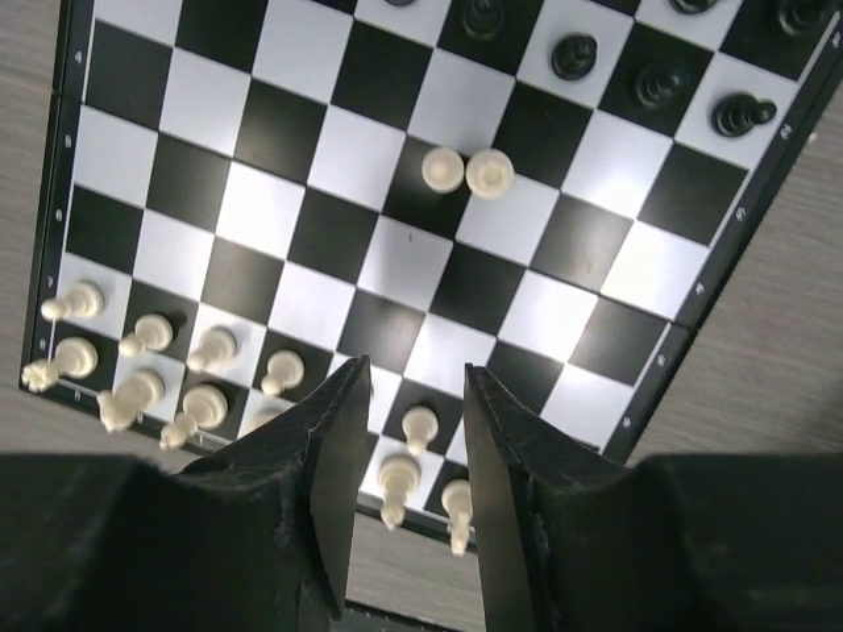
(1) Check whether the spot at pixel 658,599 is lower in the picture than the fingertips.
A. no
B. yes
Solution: B
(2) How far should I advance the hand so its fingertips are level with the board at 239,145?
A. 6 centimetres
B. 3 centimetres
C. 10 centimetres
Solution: C
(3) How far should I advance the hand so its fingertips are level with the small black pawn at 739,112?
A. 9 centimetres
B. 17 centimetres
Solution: A
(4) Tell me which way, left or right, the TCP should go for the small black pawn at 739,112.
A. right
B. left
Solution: A
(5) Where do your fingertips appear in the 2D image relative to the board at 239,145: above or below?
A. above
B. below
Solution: B
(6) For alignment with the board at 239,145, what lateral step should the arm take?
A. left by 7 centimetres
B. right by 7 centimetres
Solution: A
